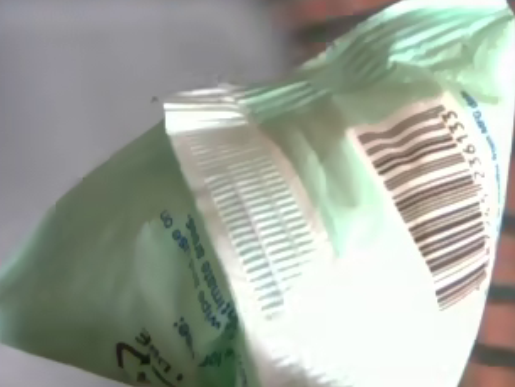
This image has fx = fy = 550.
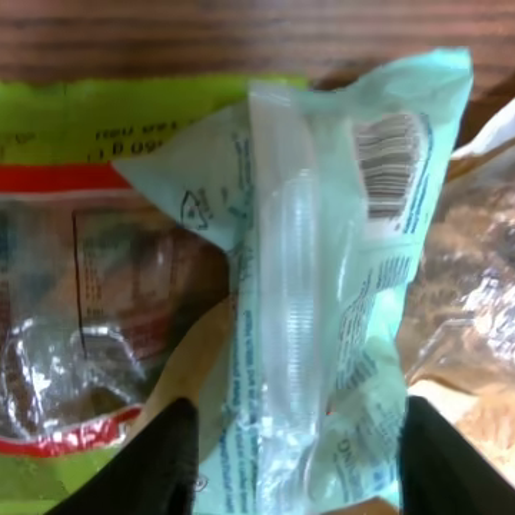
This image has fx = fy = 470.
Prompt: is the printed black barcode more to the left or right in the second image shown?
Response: right

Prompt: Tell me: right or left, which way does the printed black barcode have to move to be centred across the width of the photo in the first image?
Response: left

